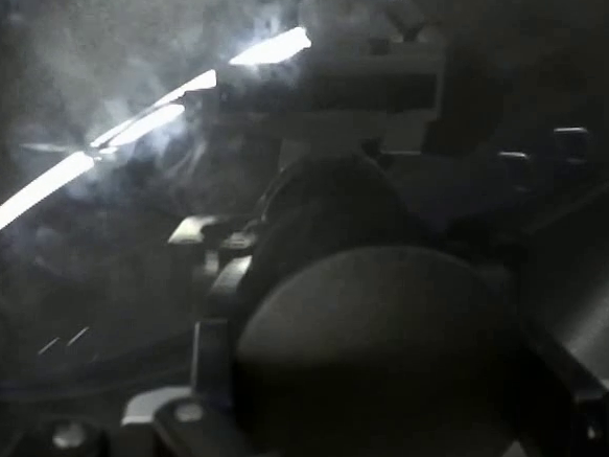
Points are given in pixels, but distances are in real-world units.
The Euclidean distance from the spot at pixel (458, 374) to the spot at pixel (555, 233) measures 12.0 centimetres.
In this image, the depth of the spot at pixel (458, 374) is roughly 15.4 centimetres.
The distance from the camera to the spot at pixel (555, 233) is 26.0 centimetres.
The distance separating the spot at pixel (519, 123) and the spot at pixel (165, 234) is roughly 11.4 centimetres.
